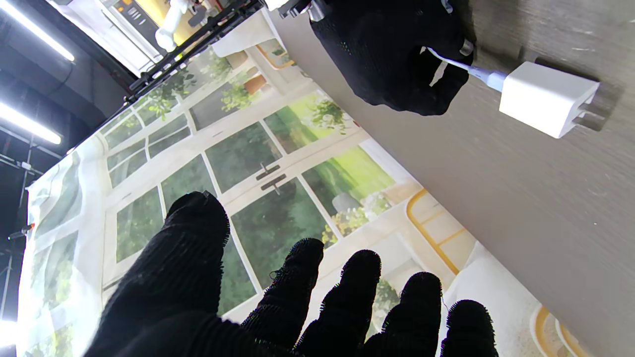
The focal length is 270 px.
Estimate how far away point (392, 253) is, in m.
0.54
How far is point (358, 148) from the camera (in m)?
0.69
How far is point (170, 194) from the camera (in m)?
0.79
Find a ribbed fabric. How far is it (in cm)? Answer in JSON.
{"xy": [373, 32], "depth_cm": 19.9}
